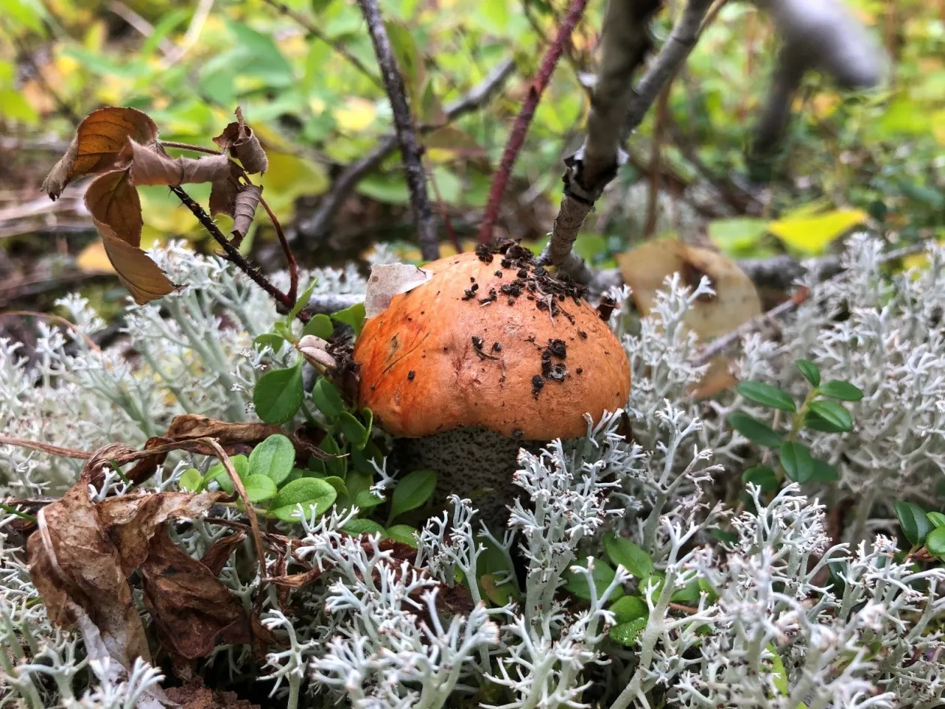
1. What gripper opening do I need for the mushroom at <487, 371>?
Roughly 61 mm.
